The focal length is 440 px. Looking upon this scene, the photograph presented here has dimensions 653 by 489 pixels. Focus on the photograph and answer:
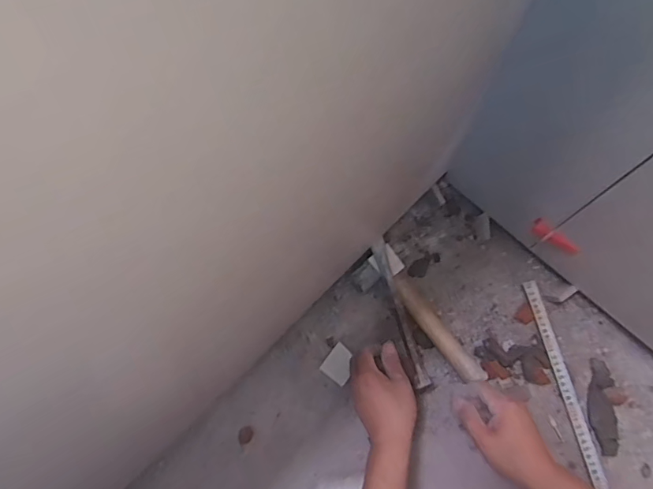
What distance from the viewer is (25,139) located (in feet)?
2.086

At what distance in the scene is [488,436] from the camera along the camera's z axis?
527 mm

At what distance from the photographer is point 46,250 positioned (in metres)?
0.676

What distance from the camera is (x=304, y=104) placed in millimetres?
605

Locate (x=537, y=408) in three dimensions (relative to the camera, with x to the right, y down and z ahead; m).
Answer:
(0.310, 0.242, 0.654)

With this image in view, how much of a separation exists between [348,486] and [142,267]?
468 mm

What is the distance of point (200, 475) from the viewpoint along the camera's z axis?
636 mm

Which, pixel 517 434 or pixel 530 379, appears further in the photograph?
pixel 530 379

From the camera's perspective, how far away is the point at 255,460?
64.2cm

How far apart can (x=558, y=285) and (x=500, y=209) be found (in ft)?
0.511

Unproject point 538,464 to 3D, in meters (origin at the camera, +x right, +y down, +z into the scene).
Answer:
(0.246, 0.256, 0.516)

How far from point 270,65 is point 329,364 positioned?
17.11 inches

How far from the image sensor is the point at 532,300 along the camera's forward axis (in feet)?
2.308

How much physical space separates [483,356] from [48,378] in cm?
64.0

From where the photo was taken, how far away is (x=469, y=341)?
0.687 meters

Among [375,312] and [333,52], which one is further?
[375,312]

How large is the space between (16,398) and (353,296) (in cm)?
49.9

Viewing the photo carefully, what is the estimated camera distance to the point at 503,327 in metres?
0.698

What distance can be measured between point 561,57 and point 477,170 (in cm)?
21.8

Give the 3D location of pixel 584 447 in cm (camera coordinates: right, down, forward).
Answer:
(37.0, 29.1, 63.6)
